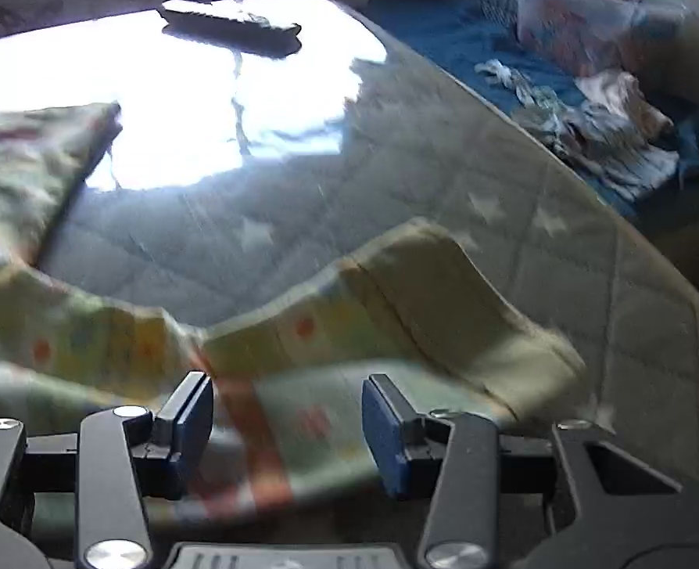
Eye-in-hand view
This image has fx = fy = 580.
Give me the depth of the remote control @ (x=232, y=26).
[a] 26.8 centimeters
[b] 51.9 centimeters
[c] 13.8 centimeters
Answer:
b
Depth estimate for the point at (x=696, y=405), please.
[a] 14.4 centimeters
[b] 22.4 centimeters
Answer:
b
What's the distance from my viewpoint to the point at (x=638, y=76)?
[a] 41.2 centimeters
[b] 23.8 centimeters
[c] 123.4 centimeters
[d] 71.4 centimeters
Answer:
c
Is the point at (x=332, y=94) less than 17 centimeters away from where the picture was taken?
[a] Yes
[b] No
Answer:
b
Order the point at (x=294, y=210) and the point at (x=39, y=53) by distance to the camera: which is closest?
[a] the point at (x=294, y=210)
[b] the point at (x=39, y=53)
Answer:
a
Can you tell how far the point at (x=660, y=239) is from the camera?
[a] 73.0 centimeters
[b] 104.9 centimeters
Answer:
b
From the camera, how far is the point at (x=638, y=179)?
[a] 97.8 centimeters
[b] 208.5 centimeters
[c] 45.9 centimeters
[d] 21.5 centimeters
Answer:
a
